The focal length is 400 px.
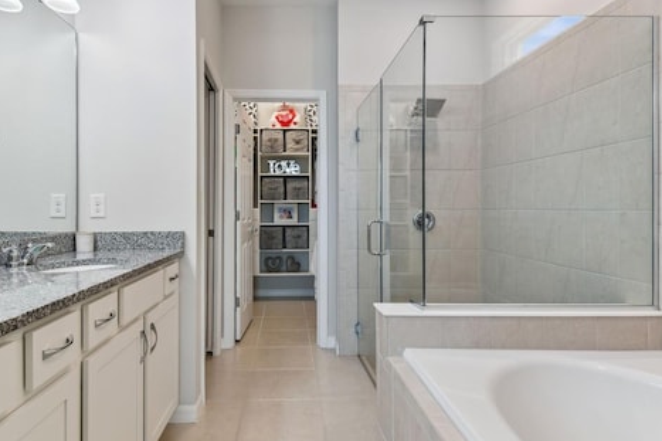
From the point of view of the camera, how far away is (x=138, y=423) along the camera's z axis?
1.45m

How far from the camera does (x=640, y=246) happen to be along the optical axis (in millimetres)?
1737

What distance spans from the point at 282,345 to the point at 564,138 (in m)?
2.37

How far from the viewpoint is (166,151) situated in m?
2.02

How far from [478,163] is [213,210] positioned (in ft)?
6.12

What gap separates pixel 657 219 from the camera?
166 centimetres

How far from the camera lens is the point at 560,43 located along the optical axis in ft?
7.03

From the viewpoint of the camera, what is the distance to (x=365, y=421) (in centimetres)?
213

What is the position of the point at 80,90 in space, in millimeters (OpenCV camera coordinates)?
(-1322, -686, 1974)

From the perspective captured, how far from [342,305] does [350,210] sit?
0.72 metres

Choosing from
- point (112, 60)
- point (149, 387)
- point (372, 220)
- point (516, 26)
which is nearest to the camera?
point (149, 387)

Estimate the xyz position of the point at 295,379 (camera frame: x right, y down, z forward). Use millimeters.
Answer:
(-240, 1017, 2600)

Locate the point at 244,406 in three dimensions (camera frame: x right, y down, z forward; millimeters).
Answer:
(-489, 1028, 2221)

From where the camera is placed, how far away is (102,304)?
118cm

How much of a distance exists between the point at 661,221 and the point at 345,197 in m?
1.82

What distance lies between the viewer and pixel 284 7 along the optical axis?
315 cm

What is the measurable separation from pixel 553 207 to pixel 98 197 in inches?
93.6

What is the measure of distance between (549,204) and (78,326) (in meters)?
2.22

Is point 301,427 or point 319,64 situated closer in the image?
point 301,427

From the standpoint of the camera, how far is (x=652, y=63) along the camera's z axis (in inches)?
65.3

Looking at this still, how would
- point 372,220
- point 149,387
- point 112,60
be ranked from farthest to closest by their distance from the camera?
point 372,220 > point 112,60 > point 149,387

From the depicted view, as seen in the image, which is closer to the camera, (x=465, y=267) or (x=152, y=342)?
(x=152, y=342)

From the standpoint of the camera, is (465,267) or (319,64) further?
(319,64)
